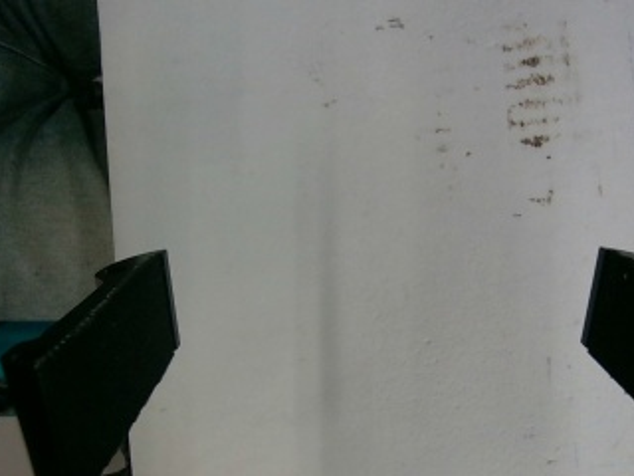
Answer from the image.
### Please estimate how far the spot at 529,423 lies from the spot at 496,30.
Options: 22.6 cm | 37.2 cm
22.6 cm

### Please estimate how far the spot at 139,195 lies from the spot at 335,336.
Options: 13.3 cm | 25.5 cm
13.3 cm

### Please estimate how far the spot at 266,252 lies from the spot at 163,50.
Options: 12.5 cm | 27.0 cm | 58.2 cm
12.5 cm

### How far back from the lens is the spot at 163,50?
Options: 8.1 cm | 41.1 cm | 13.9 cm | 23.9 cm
23.9 cm

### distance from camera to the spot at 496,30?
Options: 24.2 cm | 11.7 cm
24.2 cm

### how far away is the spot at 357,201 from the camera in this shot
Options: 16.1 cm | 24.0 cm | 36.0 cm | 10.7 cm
24.0 cm

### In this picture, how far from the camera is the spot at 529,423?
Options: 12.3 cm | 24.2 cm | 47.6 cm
24.2 cm

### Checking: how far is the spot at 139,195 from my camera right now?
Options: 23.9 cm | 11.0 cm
23.9 cm

